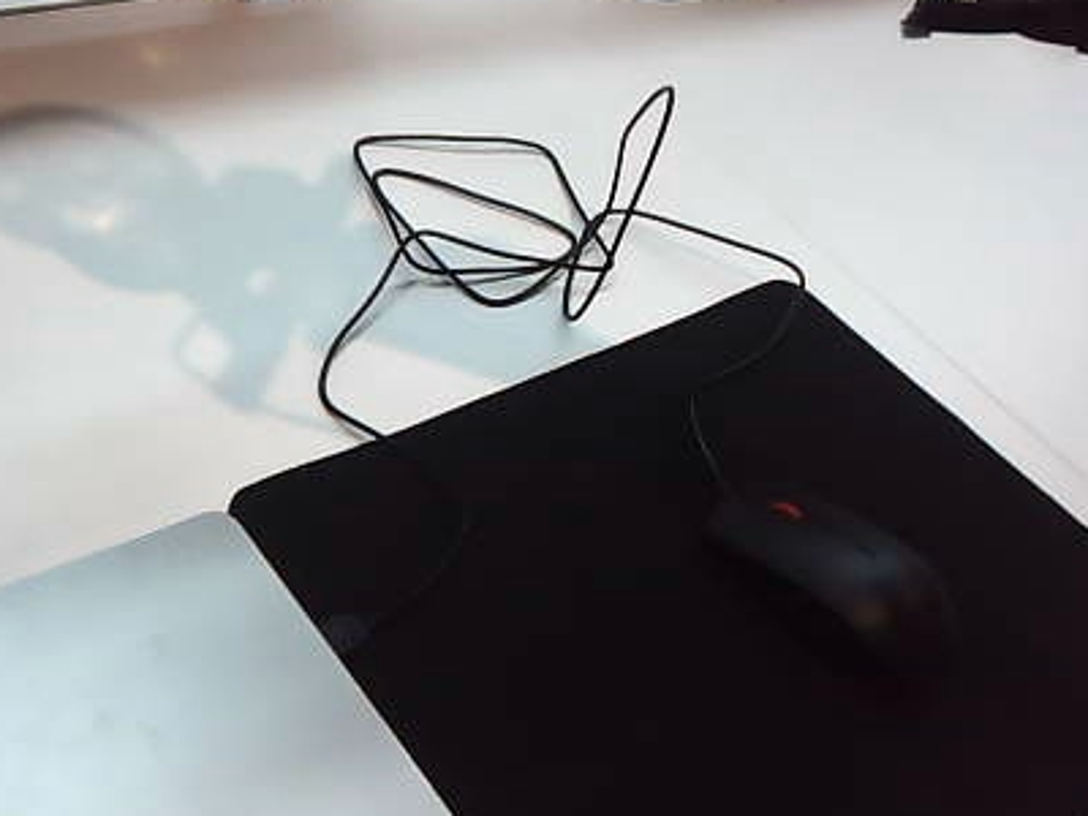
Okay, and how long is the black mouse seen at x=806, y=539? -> 102 mm
